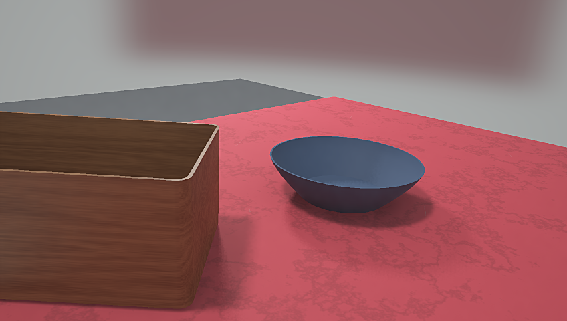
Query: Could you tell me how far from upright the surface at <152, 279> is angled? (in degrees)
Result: 0
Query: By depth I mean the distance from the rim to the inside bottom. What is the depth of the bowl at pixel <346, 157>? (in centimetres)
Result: 3.8
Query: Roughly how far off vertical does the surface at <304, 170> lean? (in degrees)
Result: 44
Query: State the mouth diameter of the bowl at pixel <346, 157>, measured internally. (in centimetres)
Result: 15.6
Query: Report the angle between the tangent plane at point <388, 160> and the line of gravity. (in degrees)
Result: 38
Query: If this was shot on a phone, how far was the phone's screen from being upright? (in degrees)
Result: 20
